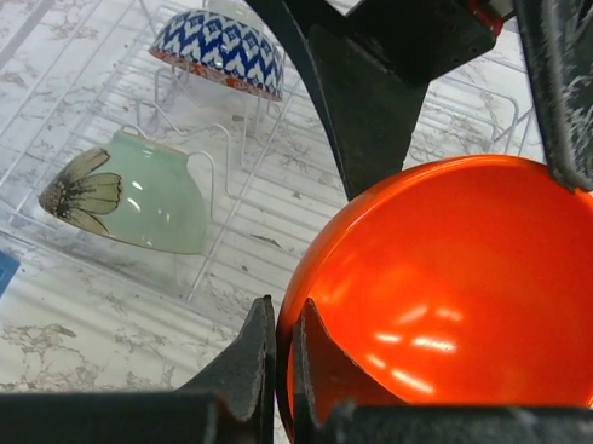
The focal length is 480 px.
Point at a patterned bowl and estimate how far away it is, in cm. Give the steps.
Position in the image: (219, 42)
Edge pixels: (168, 20), (282, 64)
Size in the image = sqrt((282 - 168)^2 + (64 - 20)^2) = 122 px
Actual size: about 9.2 cm
Depth = focal length * actual size / size in the image = 480 * 9.2 / 122 = 36.2 cm
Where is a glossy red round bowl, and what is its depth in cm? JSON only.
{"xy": [467, 278], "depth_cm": 16.9}
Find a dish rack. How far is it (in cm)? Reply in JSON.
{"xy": [270, 184], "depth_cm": 44.3}
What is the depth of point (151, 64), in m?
0.49
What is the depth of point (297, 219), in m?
0.43
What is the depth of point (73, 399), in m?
0.04
